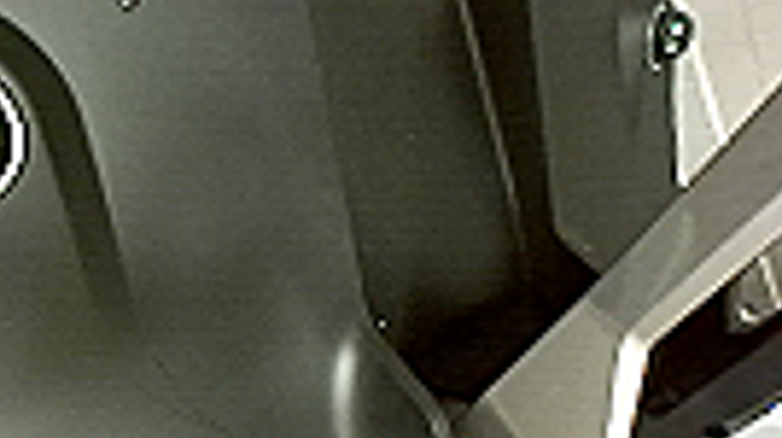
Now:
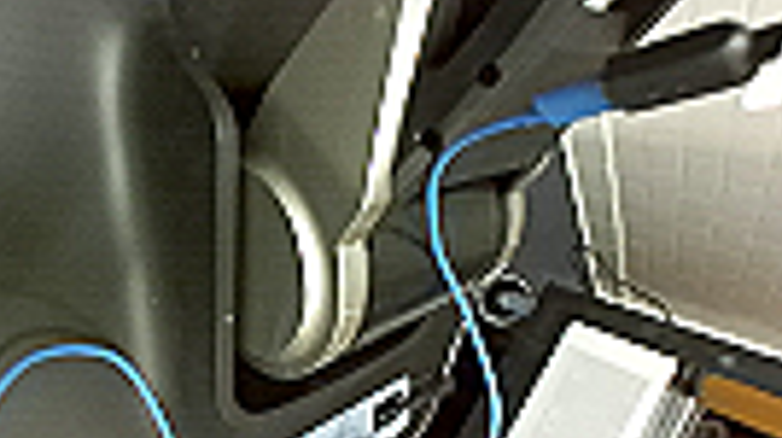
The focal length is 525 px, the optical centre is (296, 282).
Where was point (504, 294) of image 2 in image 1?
hidden
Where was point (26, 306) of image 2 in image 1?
out of view
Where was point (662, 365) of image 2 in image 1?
out of view
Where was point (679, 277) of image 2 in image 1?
out of view
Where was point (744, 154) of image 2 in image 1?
out of view
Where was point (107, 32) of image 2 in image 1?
[332, 361]
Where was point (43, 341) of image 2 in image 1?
out of view
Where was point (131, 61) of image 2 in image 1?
[352, 380]
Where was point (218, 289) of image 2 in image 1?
out of view
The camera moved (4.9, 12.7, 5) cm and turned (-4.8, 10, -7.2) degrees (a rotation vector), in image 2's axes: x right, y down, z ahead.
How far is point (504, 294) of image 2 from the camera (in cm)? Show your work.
Match in image 1: hidden, so can't triangulate
Depth by eye ≈ 132.2 cm
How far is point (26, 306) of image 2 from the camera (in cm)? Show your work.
Match in image 1: out of view, so can't triangulate
Depth by eye ≈ 23.0 cm
